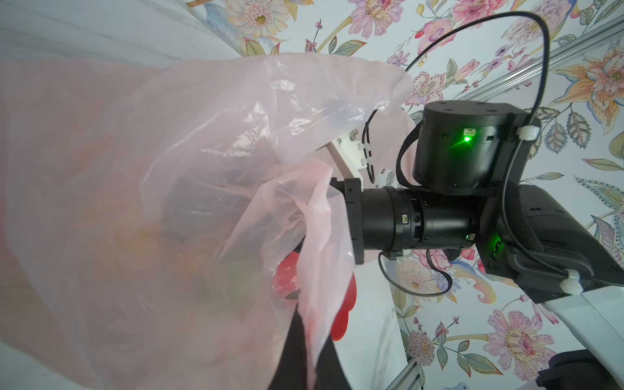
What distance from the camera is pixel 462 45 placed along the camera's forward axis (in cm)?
62.2

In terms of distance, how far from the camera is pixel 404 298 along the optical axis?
78.1cm

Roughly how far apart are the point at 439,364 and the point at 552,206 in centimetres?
73.5

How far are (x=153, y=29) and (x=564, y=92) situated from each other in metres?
1.05

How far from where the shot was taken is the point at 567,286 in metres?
0.14

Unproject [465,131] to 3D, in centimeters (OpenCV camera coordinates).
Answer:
(10.5, -3.7, 14.7)

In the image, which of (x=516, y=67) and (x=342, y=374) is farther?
(x=516, y=67)

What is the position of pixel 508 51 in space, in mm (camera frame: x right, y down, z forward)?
(594, -389, 649)

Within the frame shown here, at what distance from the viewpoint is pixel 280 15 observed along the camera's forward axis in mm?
491

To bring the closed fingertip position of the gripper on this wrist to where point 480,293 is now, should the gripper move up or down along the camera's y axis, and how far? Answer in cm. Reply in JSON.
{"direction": "down", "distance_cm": 24.1}

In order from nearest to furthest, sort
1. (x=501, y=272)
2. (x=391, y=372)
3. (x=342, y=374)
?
(x=342, y=374)
(x=501, y=272)
(x=391, y=372)

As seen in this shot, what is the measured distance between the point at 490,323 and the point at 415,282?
213mm

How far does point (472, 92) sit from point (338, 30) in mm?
561

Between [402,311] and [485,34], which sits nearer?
[485,34]

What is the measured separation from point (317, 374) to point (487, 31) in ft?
2.78

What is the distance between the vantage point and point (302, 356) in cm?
7.1

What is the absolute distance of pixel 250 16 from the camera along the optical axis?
1.580ft

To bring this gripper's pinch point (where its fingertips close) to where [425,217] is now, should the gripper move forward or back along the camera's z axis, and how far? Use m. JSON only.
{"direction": "forward", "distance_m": 0.084}

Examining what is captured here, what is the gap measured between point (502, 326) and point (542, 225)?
671 millimetres

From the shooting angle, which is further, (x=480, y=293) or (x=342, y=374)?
(x=480, y=293)

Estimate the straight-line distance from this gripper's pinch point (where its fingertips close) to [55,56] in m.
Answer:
0.36

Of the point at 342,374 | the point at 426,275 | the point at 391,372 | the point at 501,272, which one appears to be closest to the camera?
the point at 342,374

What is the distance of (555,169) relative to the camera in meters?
0.62

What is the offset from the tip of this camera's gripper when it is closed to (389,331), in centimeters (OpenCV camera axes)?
(23.6, 33.6, 54.2)

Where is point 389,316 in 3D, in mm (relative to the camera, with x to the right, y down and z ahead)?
(247, 362, 672)

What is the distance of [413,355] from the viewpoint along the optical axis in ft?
2.38

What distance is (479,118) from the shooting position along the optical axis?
141 mm
